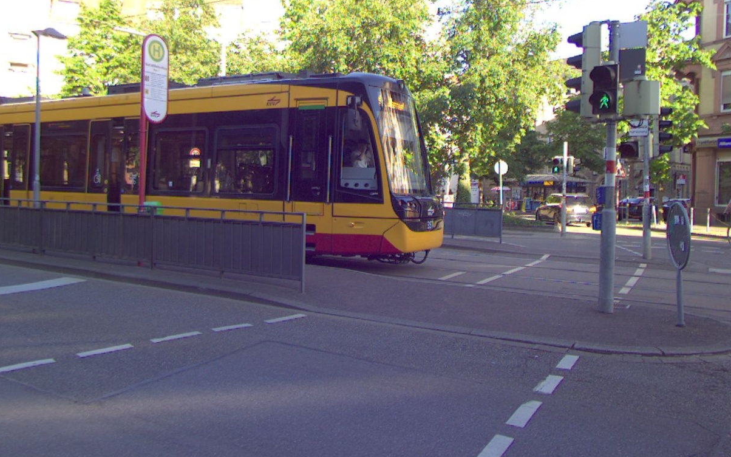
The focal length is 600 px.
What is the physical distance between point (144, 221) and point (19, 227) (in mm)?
3307

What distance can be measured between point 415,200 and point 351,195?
109 cm

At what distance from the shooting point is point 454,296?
7.69 m

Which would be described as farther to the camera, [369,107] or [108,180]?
[108,180]

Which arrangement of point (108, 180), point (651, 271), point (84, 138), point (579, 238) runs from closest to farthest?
1. point (651, 271)
2. point (84, 138)
3. point (108, 180)
4. point (579, 238)

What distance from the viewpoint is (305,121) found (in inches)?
422

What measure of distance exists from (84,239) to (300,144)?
3986 mm

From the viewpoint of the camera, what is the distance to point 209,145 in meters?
11.2

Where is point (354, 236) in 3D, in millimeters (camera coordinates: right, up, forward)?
(-192, -115, 10103)

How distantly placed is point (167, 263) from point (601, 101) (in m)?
6.44

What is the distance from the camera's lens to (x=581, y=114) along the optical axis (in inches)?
287

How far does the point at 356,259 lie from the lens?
11.5m

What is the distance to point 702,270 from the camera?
11.6 metres

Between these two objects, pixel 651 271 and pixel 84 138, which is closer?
pixel 651 271

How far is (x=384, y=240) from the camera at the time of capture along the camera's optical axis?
1000 centimetres

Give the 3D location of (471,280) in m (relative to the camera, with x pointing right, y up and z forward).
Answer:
(1.54, -0.72, 8.91)

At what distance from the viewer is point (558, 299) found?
7.58 m

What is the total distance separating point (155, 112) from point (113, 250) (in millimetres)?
2254

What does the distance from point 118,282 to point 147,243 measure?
1175 mm

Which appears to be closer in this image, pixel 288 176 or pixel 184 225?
pixel 184 225

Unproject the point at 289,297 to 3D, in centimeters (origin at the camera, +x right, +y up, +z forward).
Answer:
(-94, -81, 736)

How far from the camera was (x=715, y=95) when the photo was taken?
103 feet

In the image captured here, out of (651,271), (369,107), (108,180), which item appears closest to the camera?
(369,107)
